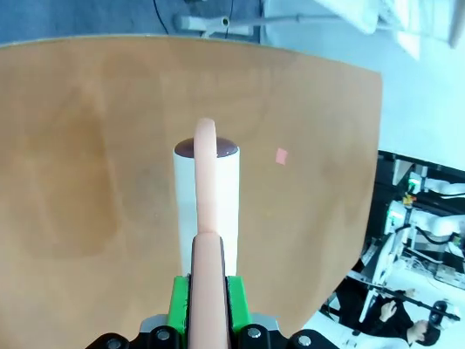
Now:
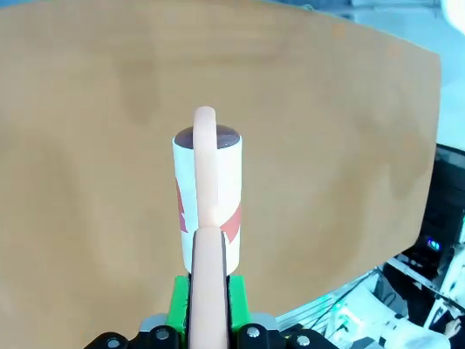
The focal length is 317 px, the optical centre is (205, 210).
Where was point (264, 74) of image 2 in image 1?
[245, 142]
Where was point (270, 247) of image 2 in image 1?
hidden
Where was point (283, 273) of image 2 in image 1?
hidden
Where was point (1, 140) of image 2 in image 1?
out of view
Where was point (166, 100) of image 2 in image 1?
[135, 209]
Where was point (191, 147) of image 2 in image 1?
moved
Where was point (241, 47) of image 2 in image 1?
[221, 111]
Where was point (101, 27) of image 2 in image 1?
[28, 107]
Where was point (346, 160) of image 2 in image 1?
[312, 211]
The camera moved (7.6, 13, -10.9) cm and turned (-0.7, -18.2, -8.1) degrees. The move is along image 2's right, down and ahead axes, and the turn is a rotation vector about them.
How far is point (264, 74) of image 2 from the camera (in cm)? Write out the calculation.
In image 1: (245, 142)
Lens distortion: too large to triangulate
Depth ≈ 42.4 cm
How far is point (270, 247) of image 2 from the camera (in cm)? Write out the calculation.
In image 1: hidden, so can't triangulate
Depth ≈ 55.0 cm
